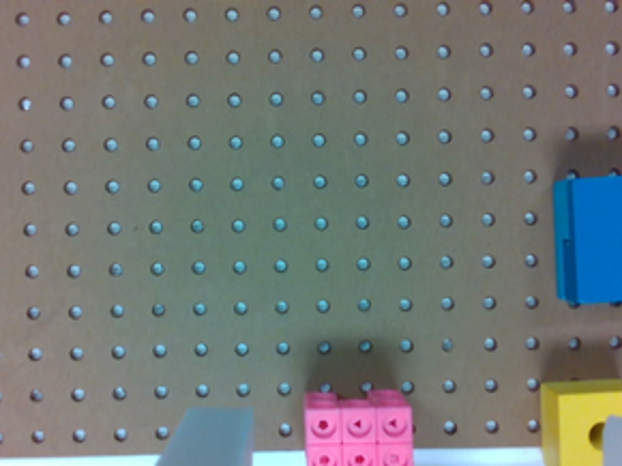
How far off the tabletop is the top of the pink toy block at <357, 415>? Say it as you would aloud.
four centimetres
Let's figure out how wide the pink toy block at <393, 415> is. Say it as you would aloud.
two centimetres
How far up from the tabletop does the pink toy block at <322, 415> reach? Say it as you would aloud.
four centimetres
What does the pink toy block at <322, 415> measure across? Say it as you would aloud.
two centimetres
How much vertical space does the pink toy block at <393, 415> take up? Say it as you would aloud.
four centimetres
